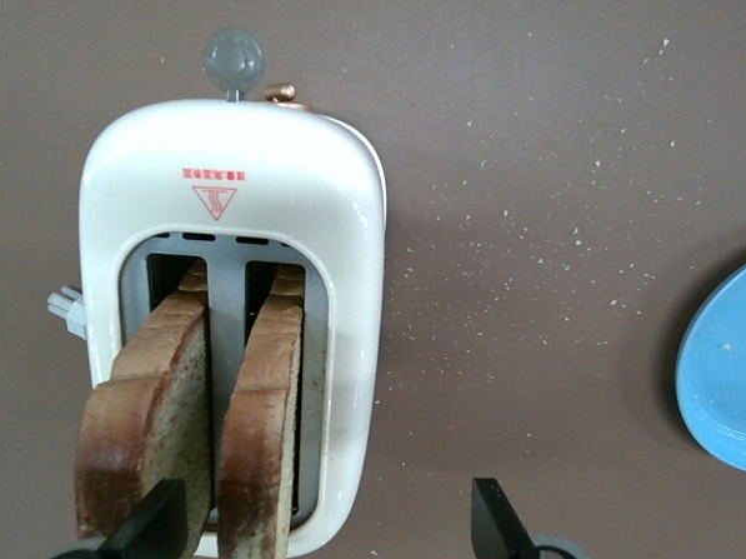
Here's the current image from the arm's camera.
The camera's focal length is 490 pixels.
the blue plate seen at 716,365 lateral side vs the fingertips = Right
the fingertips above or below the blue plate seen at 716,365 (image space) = Below
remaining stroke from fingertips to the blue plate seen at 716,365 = 21.0 cm
